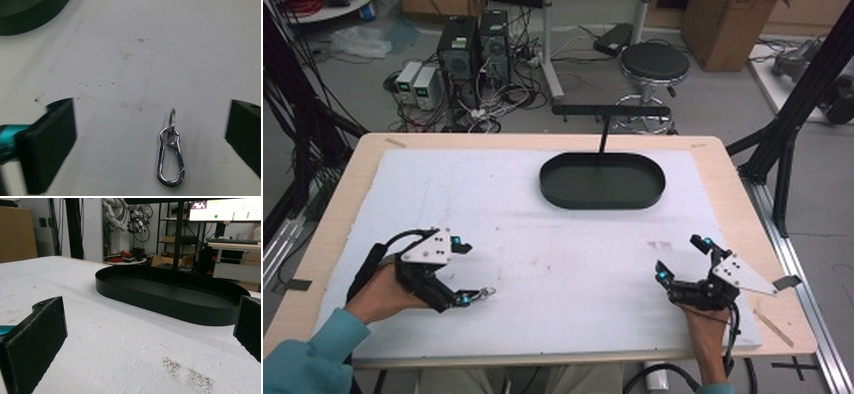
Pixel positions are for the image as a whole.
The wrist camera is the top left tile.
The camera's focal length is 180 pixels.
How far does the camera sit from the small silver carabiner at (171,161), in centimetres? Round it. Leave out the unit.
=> 15
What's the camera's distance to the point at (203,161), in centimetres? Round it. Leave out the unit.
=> 15
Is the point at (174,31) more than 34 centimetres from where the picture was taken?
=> No.
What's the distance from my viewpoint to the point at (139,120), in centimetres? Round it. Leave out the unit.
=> 18
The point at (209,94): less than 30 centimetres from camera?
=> Yes.
